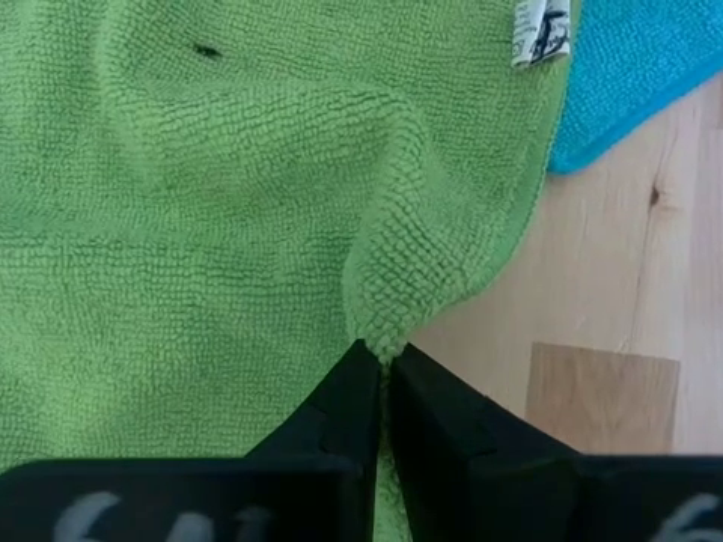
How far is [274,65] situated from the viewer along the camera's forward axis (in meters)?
0.139

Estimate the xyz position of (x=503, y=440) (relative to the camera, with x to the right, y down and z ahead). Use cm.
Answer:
(1.8, 2.1, 6.2)

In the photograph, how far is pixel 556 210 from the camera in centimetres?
15.3

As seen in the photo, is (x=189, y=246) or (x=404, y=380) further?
(x=189, y=246)

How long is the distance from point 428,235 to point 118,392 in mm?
89

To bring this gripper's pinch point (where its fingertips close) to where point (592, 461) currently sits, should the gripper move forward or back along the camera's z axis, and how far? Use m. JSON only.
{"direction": "back", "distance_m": 0.074}

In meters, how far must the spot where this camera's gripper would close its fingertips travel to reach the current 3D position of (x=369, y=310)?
0.012

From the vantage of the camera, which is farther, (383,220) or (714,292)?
(714,292)

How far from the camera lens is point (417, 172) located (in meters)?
0.118

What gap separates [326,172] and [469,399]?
74 millimetres

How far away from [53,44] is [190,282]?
7.8cm

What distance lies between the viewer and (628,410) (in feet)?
0.494

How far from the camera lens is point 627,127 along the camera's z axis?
0.155 m

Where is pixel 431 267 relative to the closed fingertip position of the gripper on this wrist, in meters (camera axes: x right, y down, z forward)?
(0.012, -0.021, 0.004)

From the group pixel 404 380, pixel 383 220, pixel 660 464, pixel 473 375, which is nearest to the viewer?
pixel 660 464

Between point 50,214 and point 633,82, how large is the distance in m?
0.177

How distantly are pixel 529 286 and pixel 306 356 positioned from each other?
0.071m

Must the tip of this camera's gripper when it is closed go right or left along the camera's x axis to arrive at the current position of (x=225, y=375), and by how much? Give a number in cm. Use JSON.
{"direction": "left", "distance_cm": 4.0}

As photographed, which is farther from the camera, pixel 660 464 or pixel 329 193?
pixel 329 193

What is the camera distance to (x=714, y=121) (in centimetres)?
16.2

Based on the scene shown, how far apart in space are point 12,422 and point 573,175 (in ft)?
0.575

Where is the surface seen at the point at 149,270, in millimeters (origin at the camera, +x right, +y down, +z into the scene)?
(-56, 0, 125)

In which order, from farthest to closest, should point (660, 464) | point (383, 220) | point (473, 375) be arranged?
point (473, 375), point (383, 220), point (660, 464)

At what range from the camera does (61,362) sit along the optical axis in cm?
12.3

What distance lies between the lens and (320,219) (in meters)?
0.132

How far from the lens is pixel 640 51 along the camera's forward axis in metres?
0.157

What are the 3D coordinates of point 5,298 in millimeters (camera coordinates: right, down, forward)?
(-91, 7, 119)
